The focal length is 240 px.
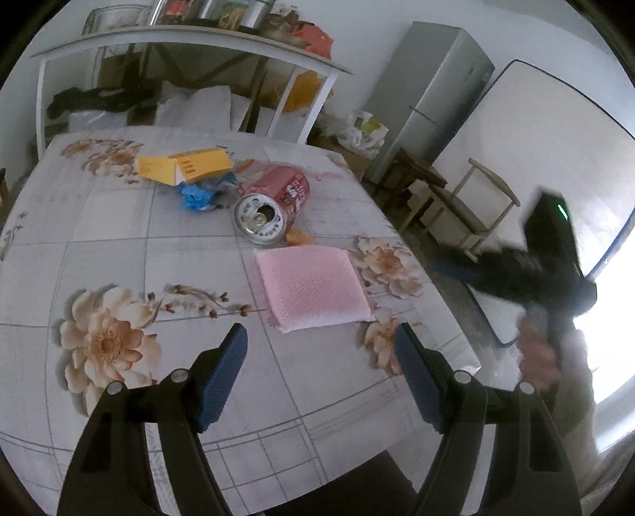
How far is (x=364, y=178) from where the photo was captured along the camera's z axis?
185.9 centimetres

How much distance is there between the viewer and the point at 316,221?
343 millimetres

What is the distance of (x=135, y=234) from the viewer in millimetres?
200

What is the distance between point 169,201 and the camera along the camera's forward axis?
250 mm

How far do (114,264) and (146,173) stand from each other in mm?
144

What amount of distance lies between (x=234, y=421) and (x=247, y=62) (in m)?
1.774

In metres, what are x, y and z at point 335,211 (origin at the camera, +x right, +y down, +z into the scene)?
(0.029, -0.090, 0.384)

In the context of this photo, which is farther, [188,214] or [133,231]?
[188,214]

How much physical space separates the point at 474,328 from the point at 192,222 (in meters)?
1.482

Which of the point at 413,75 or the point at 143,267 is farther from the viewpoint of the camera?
the point at 413,75

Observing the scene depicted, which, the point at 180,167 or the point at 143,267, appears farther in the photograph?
the point at 180,167

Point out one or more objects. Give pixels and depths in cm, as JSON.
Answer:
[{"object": "floral worktop", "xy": [118, 254], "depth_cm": 17.7}, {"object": "red drink can", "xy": [274, 206], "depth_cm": 23.0}]

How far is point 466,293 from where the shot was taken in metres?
1.415

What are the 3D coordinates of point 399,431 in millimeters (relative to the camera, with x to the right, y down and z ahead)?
(75, 148, 177)

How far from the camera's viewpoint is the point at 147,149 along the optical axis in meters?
0.305

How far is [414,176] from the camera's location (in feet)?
4.458

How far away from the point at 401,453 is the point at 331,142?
1.596 meters

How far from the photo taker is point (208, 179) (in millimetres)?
258
